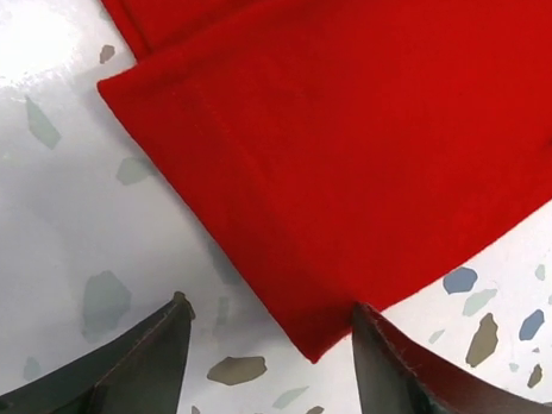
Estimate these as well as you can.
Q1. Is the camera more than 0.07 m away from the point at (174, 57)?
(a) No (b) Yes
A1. b

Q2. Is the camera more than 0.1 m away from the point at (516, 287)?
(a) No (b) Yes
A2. b

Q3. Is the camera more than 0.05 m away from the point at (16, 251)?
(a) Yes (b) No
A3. a

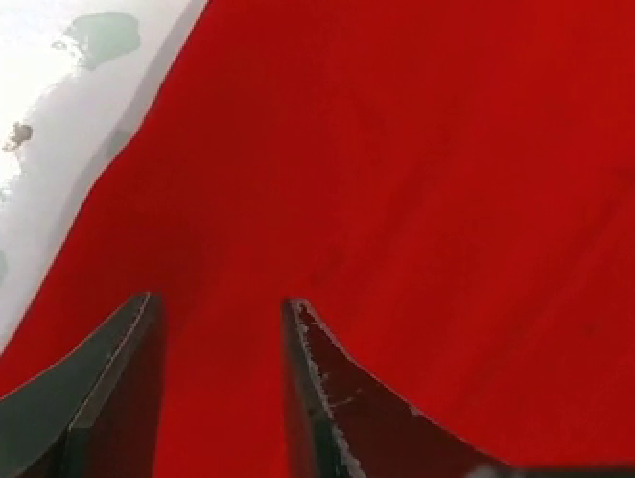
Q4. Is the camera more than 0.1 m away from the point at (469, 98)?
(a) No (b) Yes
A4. b

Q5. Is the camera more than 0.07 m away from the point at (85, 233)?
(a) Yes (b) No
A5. a

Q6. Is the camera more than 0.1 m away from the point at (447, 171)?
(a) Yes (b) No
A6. a

